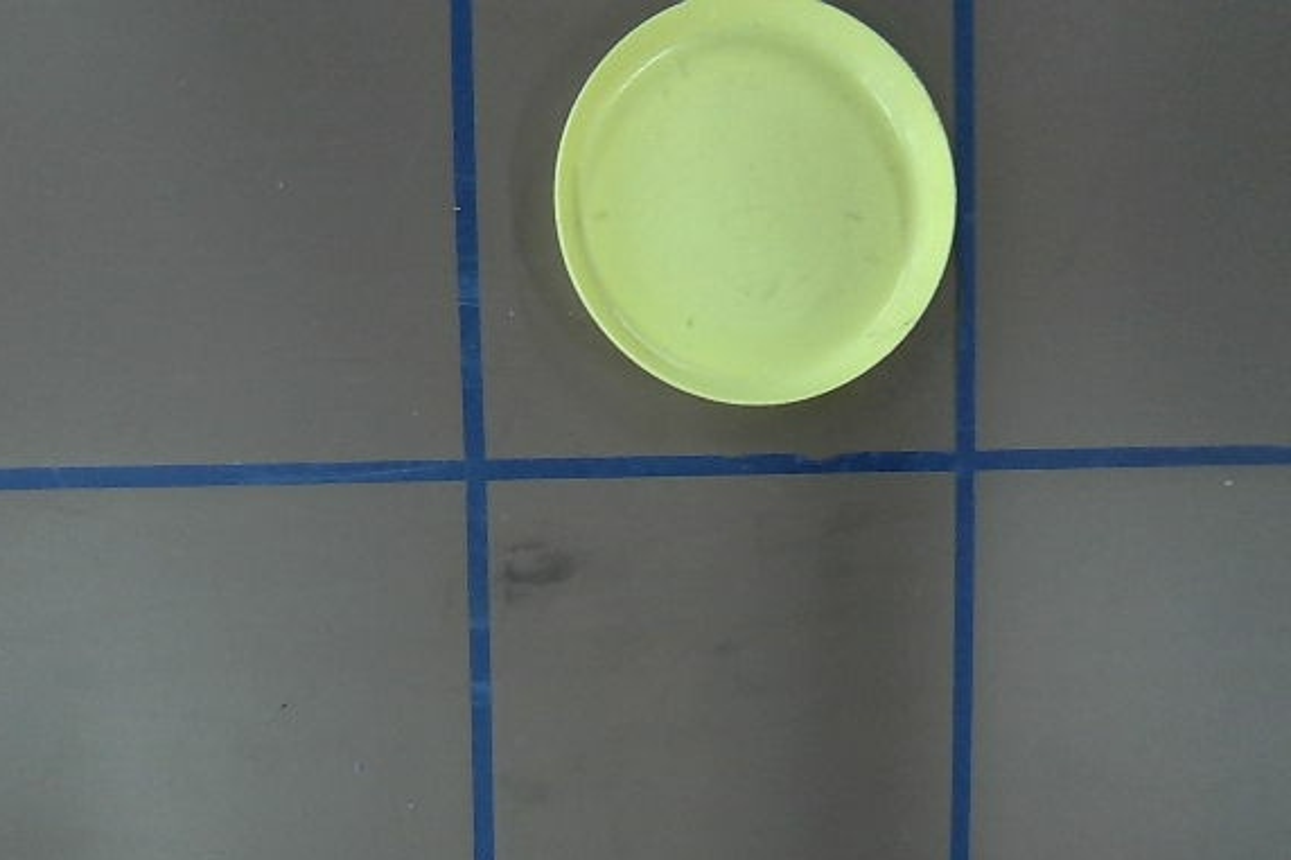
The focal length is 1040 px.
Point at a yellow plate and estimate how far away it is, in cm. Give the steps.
Position in the image: (759, 197)
Edges: (556, 203), (955, 203)
Apparent size = 955 - 556 = 399 px
Physical size ≈ 18.5 cm
Depth = focal length * physical size / apparent size = 1040 * 18.5 / 399 = 48.2 cm
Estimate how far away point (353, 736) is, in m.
0.499
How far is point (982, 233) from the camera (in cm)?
50.2
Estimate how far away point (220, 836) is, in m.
0.498
